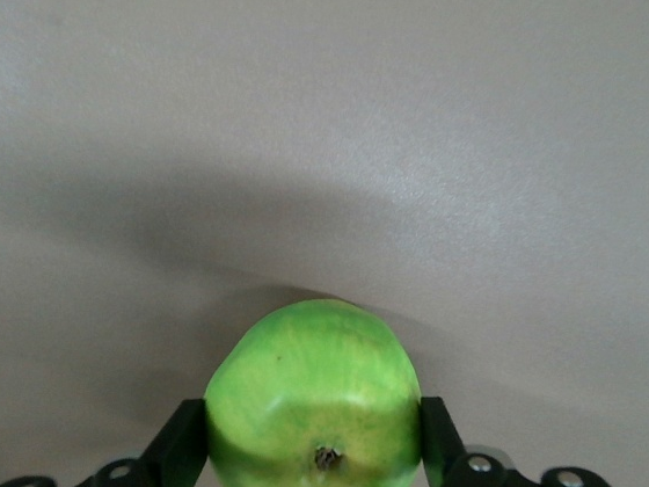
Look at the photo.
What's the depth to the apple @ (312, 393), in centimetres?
12.9 centimetres
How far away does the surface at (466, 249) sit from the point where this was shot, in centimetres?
18.8 centimetres
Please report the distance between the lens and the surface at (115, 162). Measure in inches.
7.3 inches
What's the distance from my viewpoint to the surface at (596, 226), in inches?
7.4 inches
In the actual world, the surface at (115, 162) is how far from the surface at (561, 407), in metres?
0.220 metres
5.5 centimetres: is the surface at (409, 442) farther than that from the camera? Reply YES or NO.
YES
